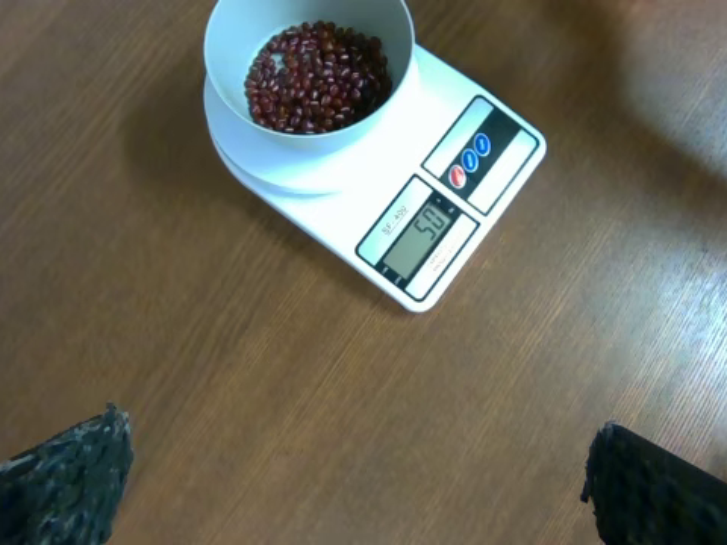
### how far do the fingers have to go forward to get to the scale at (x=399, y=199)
about 24.3 centimeters

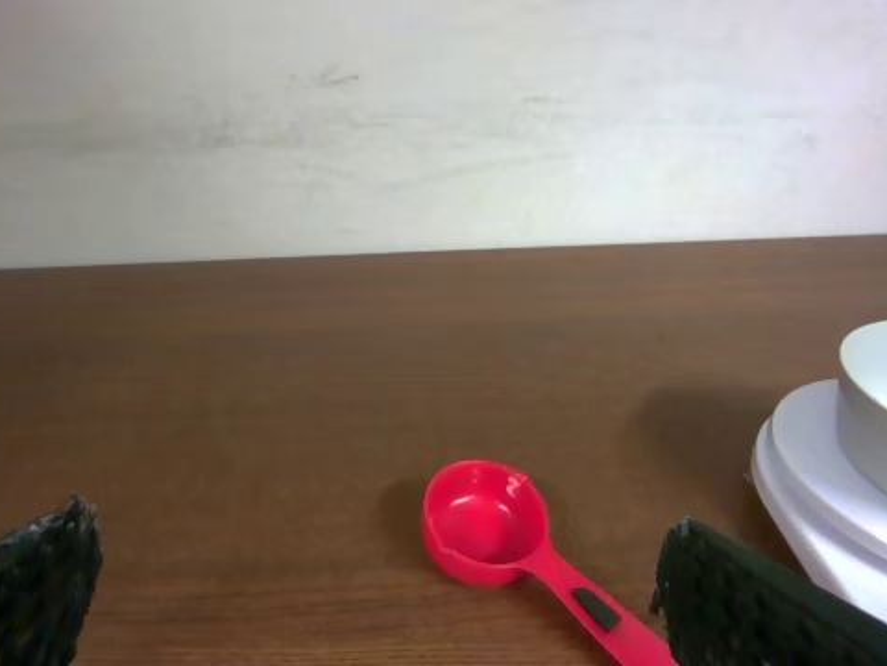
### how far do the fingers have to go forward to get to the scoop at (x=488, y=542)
about 15.2 centimeters

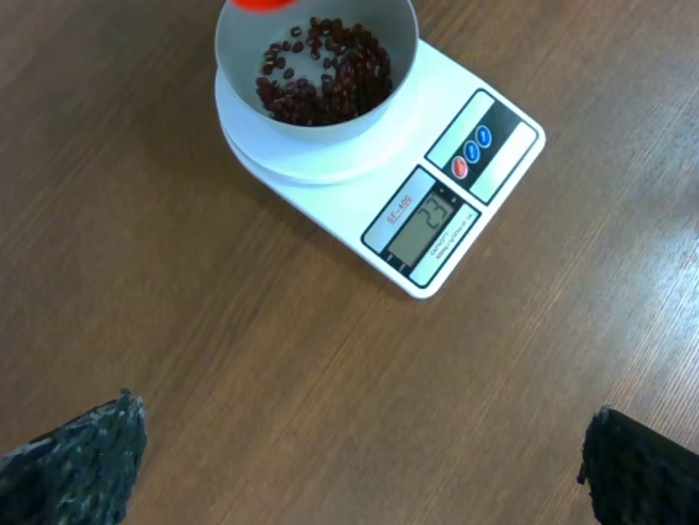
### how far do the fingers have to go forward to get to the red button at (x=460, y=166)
about 25.4 centimeters

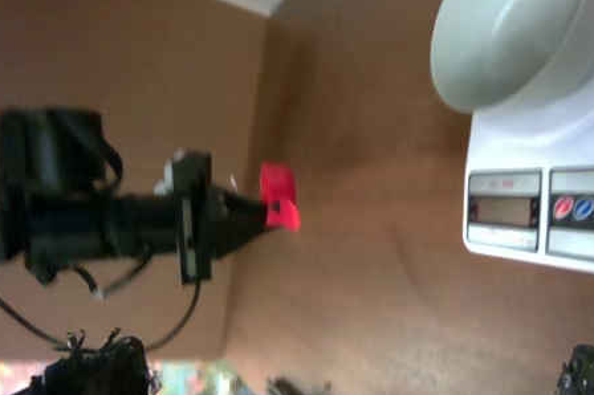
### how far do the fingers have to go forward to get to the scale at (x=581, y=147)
about 18.4 centimeters

